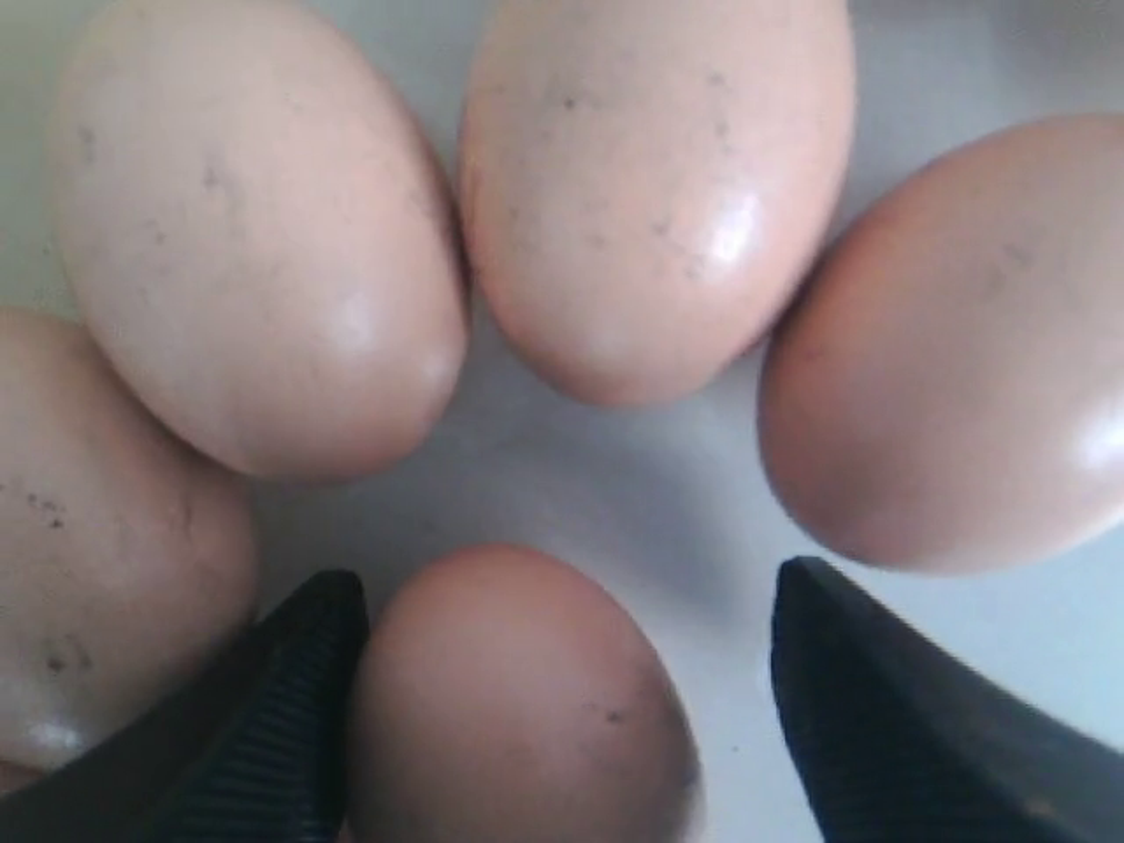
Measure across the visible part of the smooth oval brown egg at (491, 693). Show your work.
Real span ~ 3.5 cm
Opposite edges: (355, 693), (675, 693)
Apparent span = 675 - 355 = 320 px
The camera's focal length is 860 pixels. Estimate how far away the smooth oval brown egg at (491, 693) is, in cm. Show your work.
Depth = focal length * real span / apparent span = 860 * 3.5 / 320 = 9.4 cm
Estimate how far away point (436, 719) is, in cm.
8.7
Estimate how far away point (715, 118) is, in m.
0.08
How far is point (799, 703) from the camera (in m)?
0.11
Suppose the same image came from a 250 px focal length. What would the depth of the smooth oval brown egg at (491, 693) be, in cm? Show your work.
Depth = focal length * real span / apparent span = 250 * 3.5 / 320 = 2.7 cm
